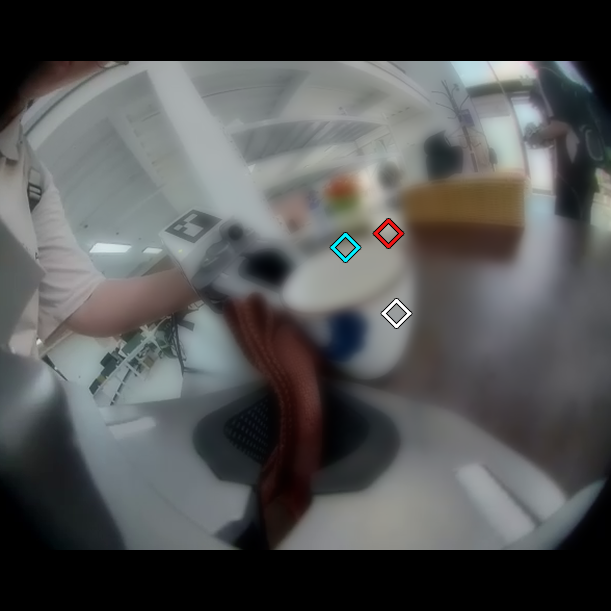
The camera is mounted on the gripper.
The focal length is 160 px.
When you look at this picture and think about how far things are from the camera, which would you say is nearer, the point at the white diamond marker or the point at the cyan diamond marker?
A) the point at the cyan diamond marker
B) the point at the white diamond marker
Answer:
B
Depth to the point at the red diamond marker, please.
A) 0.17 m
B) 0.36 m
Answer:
B
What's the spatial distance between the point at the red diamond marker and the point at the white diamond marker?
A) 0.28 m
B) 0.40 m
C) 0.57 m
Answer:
B
